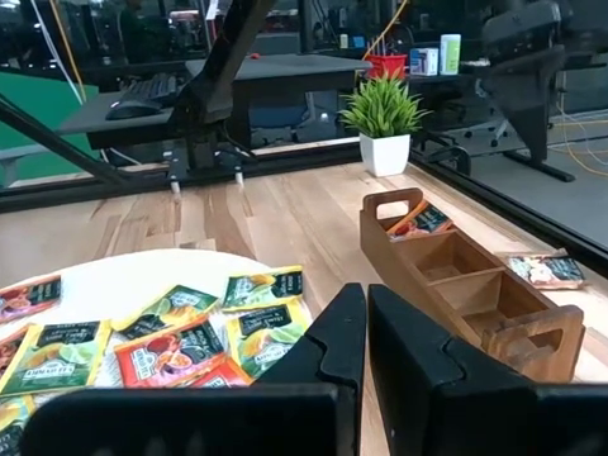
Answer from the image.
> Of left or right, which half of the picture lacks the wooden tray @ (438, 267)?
Left.
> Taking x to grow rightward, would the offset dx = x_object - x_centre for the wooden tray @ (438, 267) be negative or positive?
Positive.
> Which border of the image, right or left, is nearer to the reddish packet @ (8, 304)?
Left.
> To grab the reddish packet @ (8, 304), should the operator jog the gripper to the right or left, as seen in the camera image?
Left.
